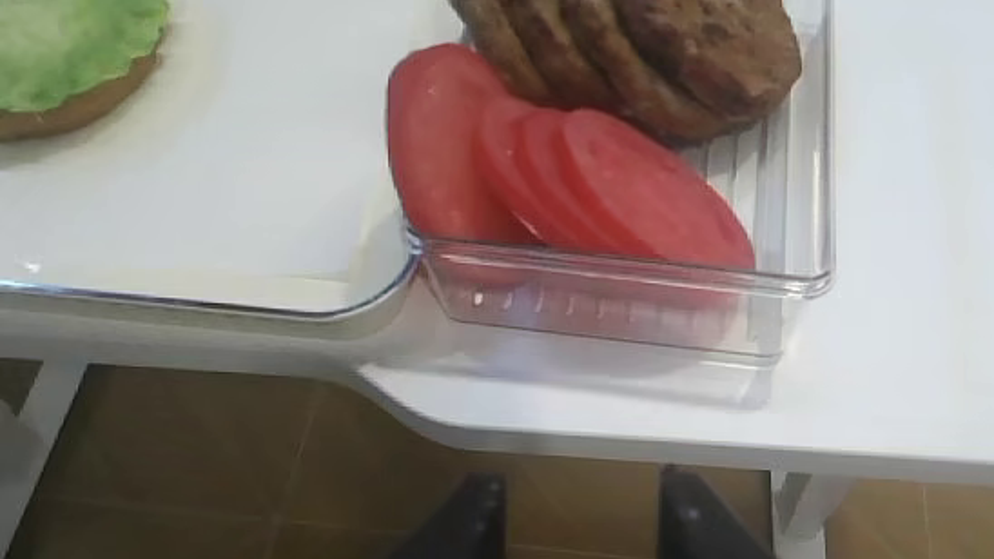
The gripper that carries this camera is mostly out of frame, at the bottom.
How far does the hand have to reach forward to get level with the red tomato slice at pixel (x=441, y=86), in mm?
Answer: 191 mm
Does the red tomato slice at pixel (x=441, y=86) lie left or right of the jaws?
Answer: left
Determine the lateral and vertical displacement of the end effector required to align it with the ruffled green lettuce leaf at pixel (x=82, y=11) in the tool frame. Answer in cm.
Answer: 20.7 cm to the left, then 6.5 cm up
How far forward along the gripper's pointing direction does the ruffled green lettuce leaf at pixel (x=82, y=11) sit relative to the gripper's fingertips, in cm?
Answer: 29.5 cm
